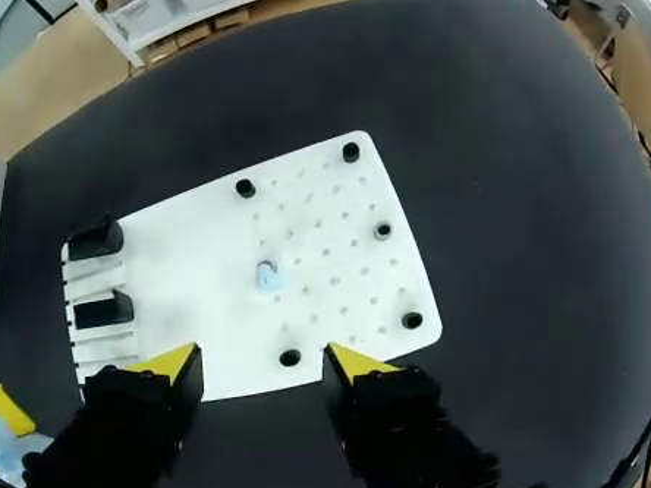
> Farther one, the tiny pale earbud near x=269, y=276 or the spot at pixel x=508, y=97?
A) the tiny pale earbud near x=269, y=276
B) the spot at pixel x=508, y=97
B
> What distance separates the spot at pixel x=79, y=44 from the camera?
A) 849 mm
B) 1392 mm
B
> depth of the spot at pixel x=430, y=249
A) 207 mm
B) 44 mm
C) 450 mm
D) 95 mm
A
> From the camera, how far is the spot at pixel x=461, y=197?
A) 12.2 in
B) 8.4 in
B
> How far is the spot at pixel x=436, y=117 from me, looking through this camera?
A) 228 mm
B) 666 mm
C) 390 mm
A
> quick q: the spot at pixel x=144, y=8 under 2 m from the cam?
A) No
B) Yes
B
